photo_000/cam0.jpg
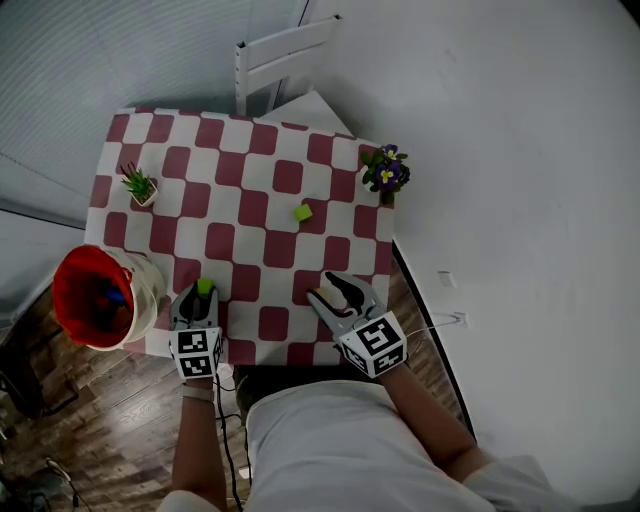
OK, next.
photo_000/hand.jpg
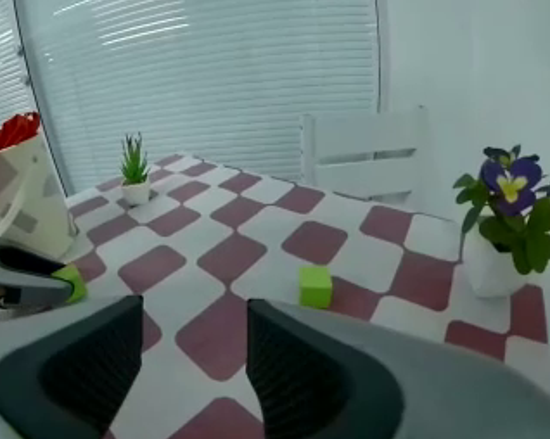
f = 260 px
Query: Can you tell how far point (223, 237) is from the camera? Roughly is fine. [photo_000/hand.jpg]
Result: 38 centimeters
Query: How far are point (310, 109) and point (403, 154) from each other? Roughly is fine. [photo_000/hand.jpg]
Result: 30 centimeters
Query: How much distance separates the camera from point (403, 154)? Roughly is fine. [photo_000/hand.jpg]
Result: 75 centimeters
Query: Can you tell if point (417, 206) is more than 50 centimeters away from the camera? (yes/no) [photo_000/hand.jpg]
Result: yes
